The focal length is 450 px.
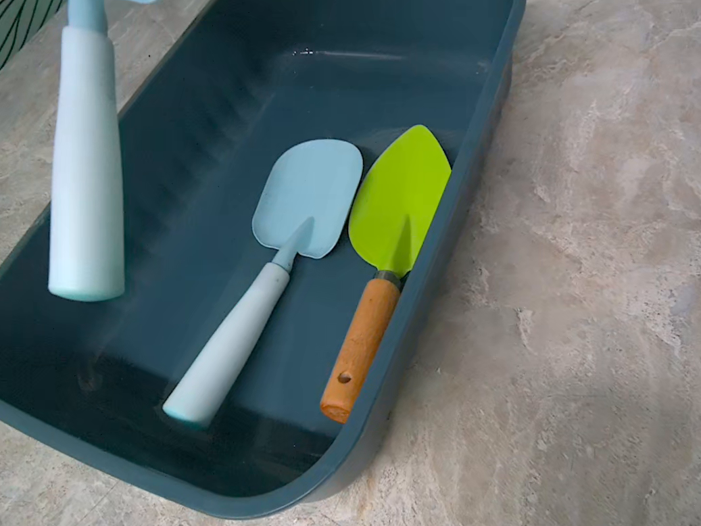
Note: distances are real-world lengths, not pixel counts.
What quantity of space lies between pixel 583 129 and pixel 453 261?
0.433 ft

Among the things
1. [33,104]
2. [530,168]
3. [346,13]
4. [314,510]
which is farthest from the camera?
[33,104]

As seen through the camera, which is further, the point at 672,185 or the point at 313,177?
the point at 313,177

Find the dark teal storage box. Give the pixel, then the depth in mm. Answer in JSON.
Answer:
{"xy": [308, 53], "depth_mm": 434}

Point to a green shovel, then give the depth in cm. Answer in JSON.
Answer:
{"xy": [399, 194], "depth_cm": 30.4}

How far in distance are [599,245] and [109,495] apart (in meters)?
0.32

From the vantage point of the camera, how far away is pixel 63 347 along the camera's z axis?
1.034ft

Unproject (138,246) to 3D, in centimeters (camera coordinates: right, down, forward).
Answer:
(-14.3, -0.8, 35.1)

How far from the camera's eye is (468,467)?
21.8 cm

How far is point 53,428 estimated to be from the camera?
0.734 ft

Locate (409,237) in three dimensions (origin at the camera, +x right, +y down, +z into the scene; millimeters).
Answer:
(39, -14, 287)

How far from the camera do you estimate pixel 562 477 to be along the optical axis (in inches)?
7.90

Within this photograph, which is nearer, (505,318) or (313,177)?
(505,318)

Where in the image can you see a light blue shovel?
(87, 159)

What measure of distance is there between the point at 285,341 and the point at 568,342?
6.64 inches

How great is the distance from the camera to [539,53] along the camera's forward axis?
1.169ft

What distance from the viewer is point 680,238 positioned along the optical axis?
0.24m

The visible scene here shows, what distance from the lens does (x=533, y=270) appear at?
10.32 inches

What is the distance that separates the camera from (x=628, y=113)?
0.30m

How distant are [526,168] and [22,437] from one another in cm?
37.1
